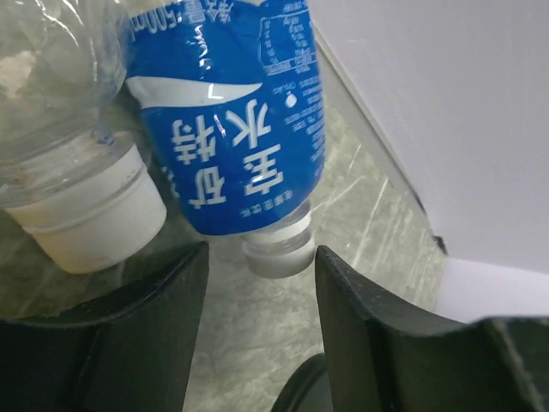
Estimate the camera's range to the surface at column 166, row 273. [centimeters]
approximately 10.2 centimeters
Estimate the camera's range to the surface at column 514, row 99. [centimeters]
approximately 22.8 centimeters
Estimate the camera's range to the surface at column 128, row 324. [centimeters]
approximately 6.9 centimeters
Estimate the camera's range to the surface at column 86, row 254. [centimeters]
approximately 7.5 centimeters
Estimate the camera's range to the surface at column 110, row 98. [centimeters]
approximately 11.3 centimeters
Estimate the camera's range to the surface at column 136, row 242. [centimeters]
approximately 8.0 centimeters
